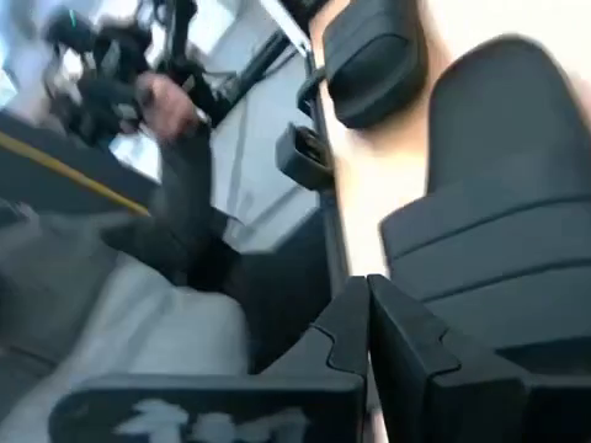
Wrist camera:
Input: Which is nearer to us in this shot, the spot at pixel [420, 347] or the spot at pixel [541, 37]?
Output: The spot at pixel [420, 347]
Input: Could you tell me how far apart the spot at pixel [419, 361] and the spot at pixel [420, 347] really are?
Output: 0.003 m
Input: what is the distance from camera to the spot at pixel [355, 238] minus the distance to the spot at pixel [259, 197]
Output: -2.419 m
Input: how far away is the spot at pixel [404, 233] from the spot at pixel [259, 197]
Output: 2.566 m
